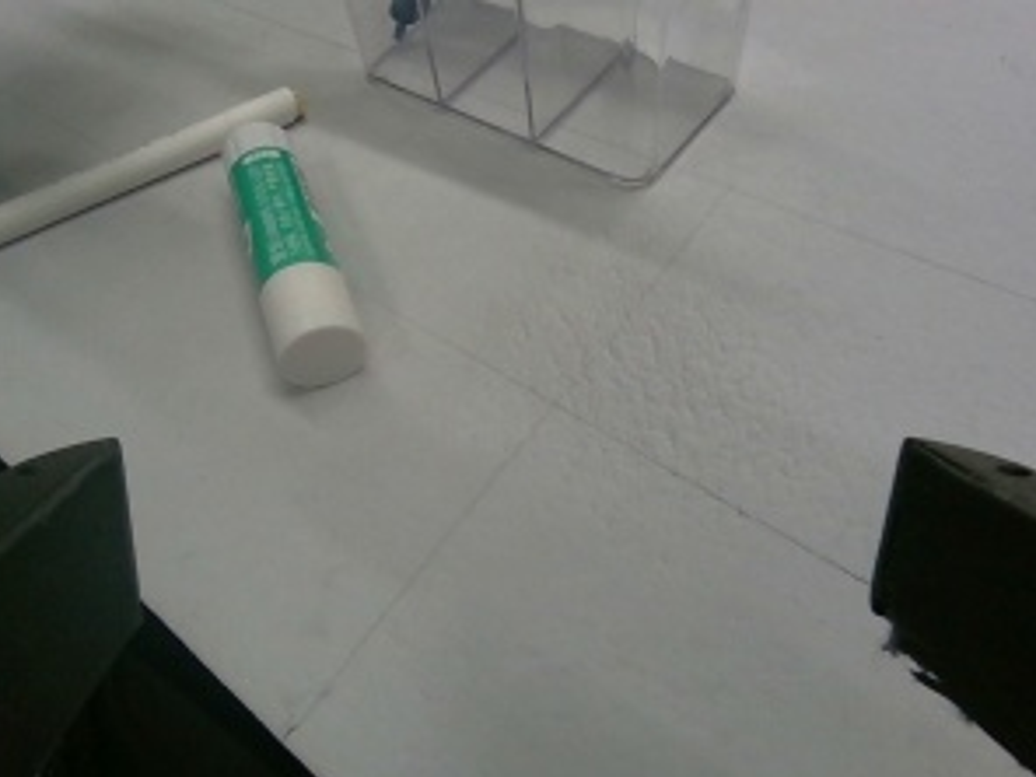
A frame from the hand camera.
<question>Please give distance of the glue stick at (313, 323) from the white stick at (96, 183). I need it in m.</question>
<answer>0.133 m</answer>
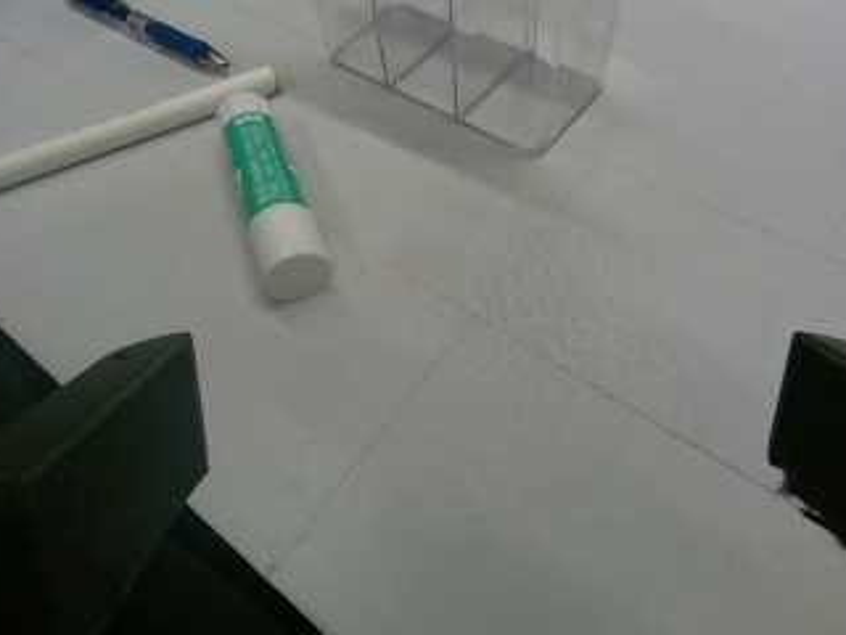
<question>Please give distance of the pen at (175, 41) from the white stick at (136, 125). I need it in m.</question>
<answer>0.065 m</answer>
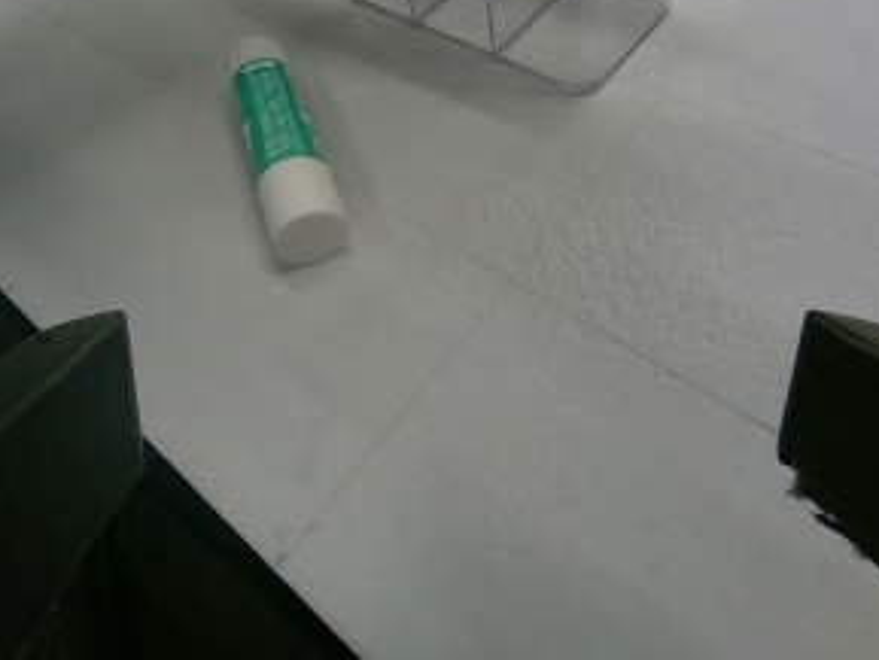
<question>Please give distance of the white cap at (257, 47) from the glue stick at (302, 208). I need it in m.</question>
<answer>0.086 m</answer>
